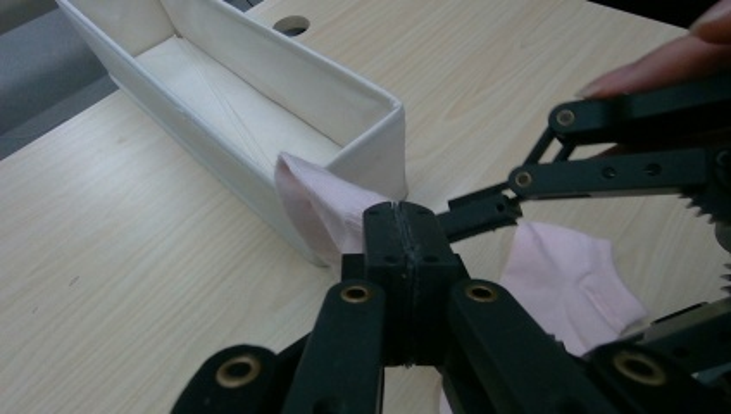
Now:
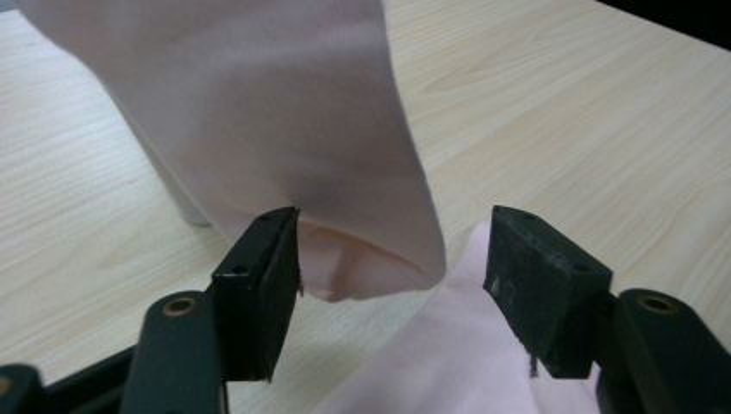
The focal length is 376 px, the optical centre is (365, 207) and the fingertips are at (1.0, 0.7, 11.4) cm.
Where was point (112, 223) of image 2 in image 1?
[266, 277]
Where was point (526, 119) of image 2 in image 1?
[530, 128]
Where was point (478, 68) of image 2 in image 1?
[483, 86]
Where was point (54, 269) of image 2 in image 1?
[244, 318]
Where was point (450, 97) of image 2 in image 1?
[469, 119]
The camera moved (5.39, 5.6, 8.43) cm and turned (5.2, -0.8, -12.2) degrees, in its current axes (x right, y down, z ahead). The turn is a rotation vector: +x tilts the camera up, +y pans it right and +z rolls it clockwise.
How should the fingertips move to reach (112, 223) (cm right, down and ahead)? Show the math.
Same point in image 1: (266, 277)
Lens distortion: small
Without the rotation = (266, 277) rotated by (-5.2, 0.8, 12.2) degrees = (253, 290)
Shift in x = 253 - 112 = 141 px
Pixels from centre = 253 - 365 = -112 px
Depth = (focal length * move right - pixels from centre * move ahead) / shift = (376 * 5.39 - (-112) * 8.43) / 141 = (2026.64 - (-944.16)) / 141 = 2970.8 / 141 = 21.1 cm
Right of the camera = (x - centre x) * depth / focal length = (112 - 365) * 21.1 / 376 = -14.2 cm
Down from the camera = (y - centre y) * depth / focal length = (223 - 207) * 21.1 / 376 = 0.9 cm
From the fingertips = (right, down, depth) - fingertips = (-14.2, 0.9, 21.1) - (1.0, 0.7, 11.4) = (-15.2, 0.2, 9.7) cm
Between the fingers? no
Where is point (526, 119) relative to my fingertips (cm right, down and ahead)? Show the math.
Same point in image 1: (530, 128)
Lens distortion: small
Without the rotation = (530, 128) rotated by (-5.2, 0.8, 12.2) degrees = (544, 199)
Shift in y = 199 - 119 = 80 px
Pixels from centre = 199 - 207 = -8 px
Depth = (focal length * move down - pixels from centre * move ahead) / shift = (376 * 5.6 - (-8) * 8.43) / 80 = (2105.6 - (-67.44)) / 80 = 2173.04 / 80 = 27.2 cm
Right of the camera ~ 11.8 cm
Down from the camera ~ -6.4 cm
From the fingertips = (right, down, depth) - fingertips = (11.8, -6.4, 27.2) - (1.0, 0.7, 11.4) = (10.8, -7.1, 15.8) cm
Between the fingers? no
